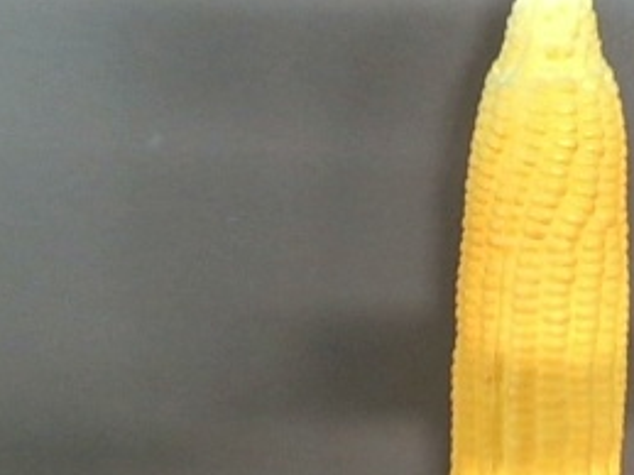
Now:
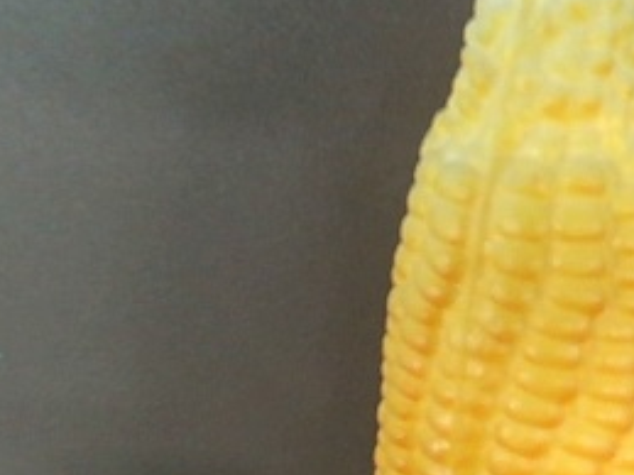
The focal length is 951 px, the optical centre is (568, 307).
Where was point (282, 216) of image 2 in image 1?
[408, 125]
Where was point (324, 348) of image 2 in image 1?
[429, 201]
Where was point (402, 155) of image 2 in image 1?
[474, 89]
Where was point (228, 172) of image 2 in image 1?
[380, 101]
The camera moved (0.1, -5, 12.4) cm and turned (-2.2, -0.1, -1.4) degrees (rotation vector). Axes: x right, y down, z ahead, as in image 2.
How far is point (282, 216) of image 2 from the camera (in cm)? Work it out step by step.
In image 1: (408, 125)
Lens distortion: small
With the camera's turn undone = (408, 125) rotated by (2.2, 0.1, 1.4) degrees = (413, 83)
Shift in y = 83 - 216 = -133 px
Pixels from centre = 83 - 307 = -224 px
Depth = (focal length × move down - pixels from centre × move ahead) / shift = (951 × (-5) - (-224) × 12.4) / (-133) = (-4755 - (-2777.6)) / (-133) = -1977.4 / (-133) = 14.9 cm
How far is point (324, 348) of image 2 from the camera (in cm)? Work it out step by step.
In image 1: (429, 201)
Lens distortion: small
With the camera's turn undone = (429, 201) rotated by (2.2, 0.1, 1.4) degrees = (433, 161)
Shift in y = 161 - 348 = -187 px
Pixels from centre = 161 - 307 = -146 px
Depth = (focal length × move down - pixels from centre × move ahead) / shift = (951 × (-5) - (-146) × 12.4) / (-187) = (-4755 - (-1810.4)) / (-187) = -2944.6 / (-187) = 15.7 cm
